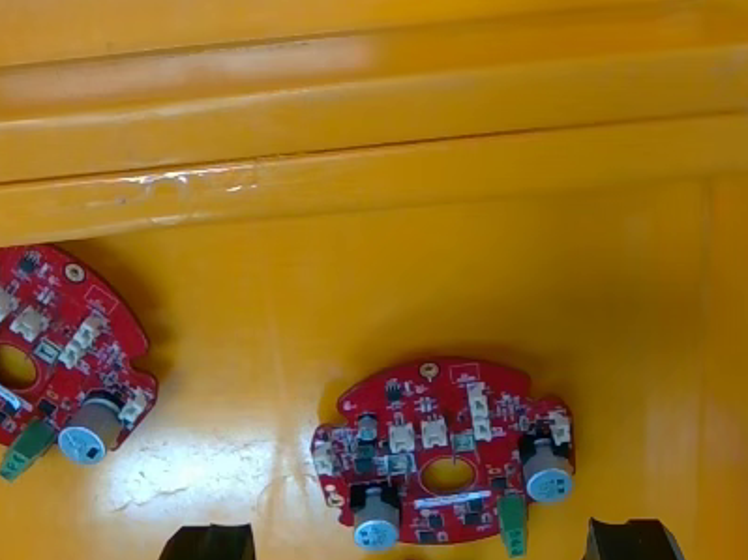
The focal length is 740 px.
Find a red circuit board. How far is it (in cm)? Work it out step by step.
Pixel: (486, 418)
Edge pixels: (314, 458), (570, 443)
Size in pixels = √((570 - 314)² + (458 - 443)²) = 256 px
Real size ≈ 8.8 cm
Distance from the camera = focal length × real size / size in pixels = 740 × 8.8 / 256 = 25.4 cm
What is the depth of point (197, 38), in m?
0.221
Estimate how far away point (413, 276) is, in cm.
24.8
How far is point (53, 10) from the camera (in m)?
0.218
